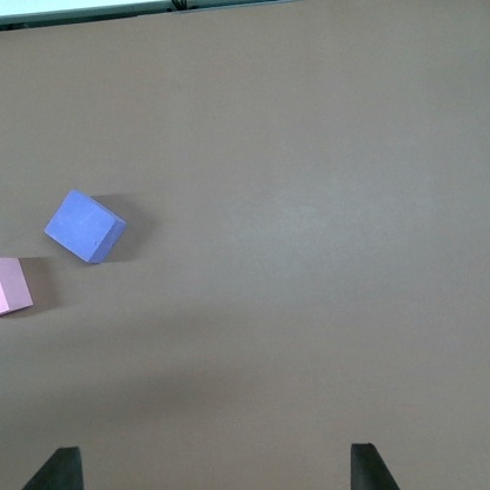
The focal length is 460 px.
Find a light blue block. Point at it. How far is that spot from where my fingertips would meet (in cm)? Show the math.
Where the fingertips would meet: at (219, 450), depth ~ 16.4 cm
Light blue block: at (87, 229), depth ~ 50.2 cm
Forward = object depth - fingertip depth = 50.2 - 16.4 = 33.8 cm
Right of the fingertips ~ -16.7 cm
Down from the fingertips ~ -12.1 cm
Total distance = sqrt(forward**2 + right**2 + down**2) = sqrt(33.8**2 + (-16.7)**2 + (-12.1)**2) = 39.6 cm
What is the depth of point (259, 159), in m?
0.561
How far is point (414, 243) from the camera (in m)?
0.569
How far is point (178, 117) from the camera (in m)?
0.556
